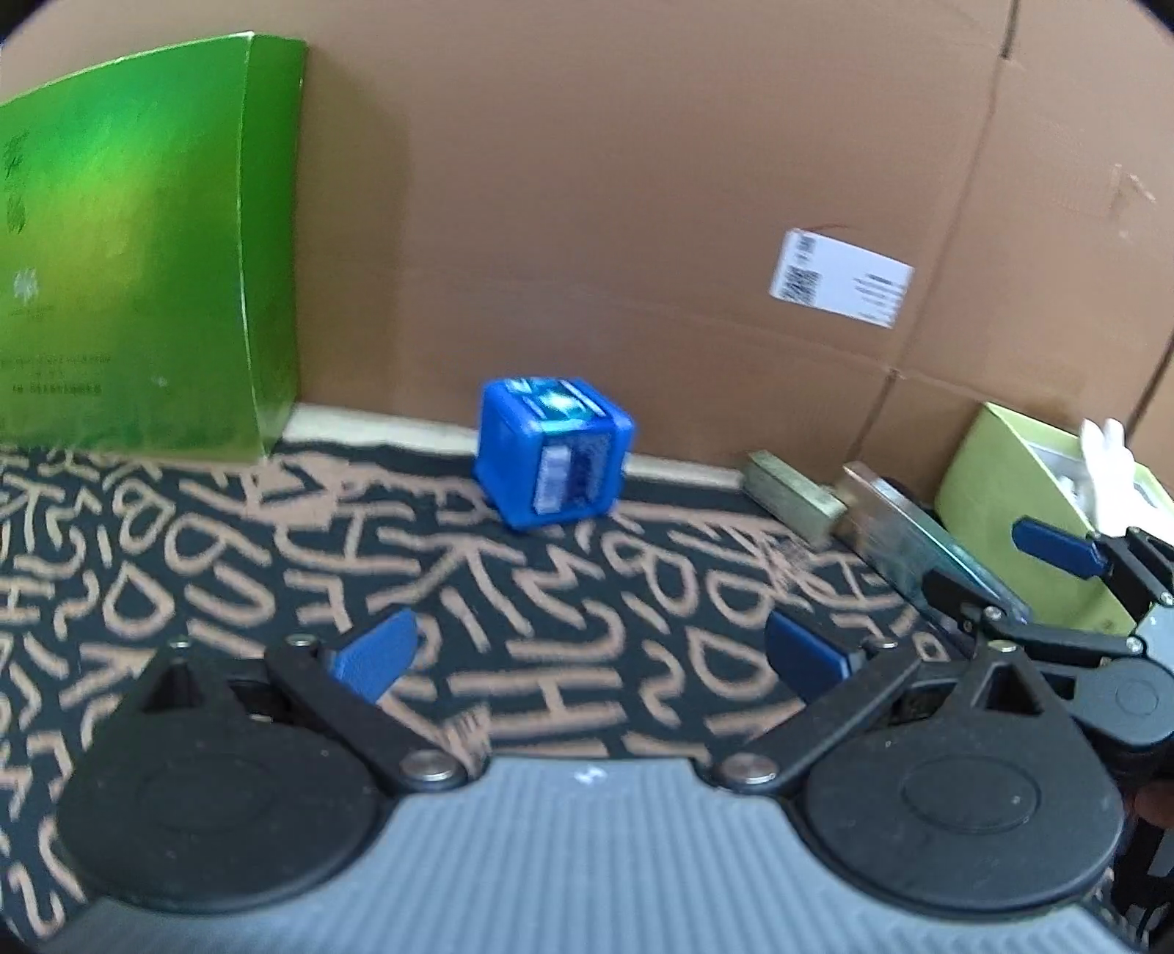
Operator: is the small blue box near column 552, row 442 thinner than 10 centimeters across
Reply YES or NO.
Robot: YES
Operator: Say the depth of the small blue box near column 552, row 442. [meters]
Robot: 0.232 meters
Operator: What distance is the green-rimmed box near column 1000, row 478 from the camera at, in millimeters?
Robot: 283 millimeters
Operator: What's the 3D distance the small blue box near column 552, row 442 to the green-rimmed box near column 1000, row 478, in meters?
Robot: 0.289 meters
